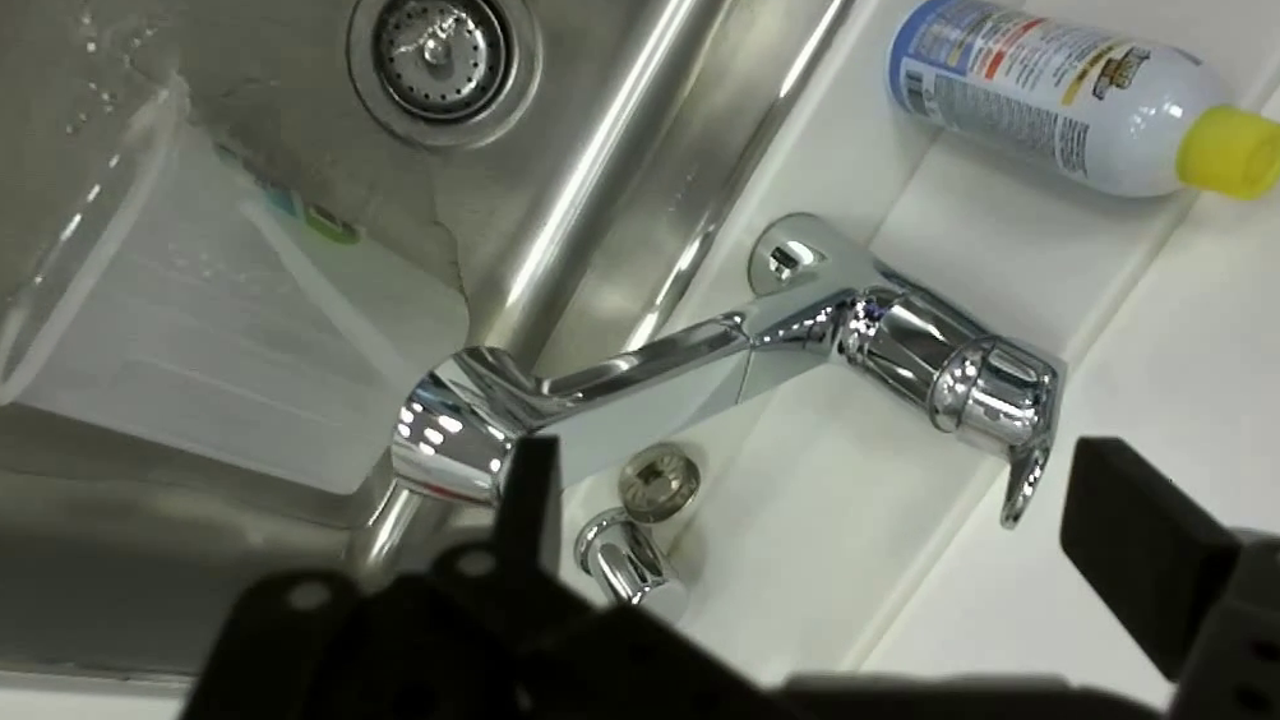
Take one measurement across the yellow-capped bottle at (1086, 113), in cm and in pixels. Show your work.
Actual size ≈ 6.6 cm
Edge pixels: (1071, 177), (1107, 32)
Apparent size = √((1107 − 1071)² + (177 − 32)²) = 149 px
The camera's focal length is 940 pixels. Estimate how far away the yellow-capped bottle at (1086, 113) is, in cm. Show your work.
Depth = focal length × actual size ÷ apparent size = 940 × 6.6 ÷ 149 = 41.6 cm
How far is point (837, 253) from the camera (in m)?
0.512
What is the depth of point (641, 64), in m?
0.575
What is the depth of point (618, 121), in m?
0.584
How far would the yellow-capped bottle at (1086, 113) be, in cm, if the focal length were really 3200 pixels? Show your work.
Depth = focal length × actual size ÷ apparent size = 3200 × 6.6 ÷ 149 = 141.7 cm
